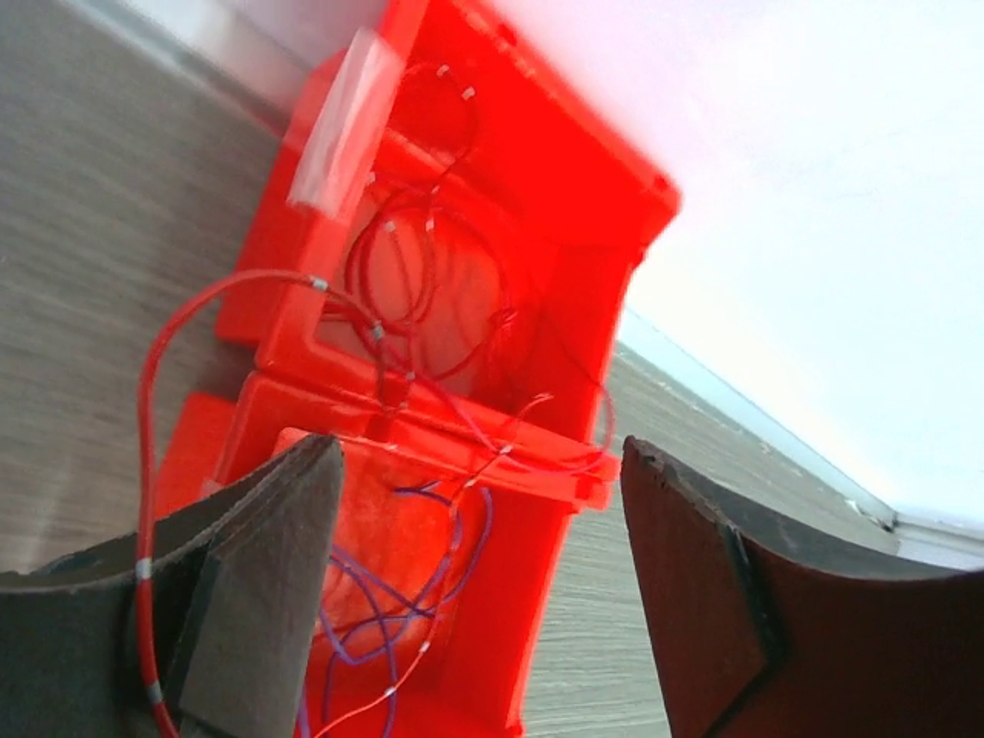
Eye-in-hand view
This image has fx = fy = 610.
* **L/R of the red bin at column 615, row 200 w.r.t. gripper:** Right
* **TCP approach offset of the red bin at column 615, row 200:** 13 cm
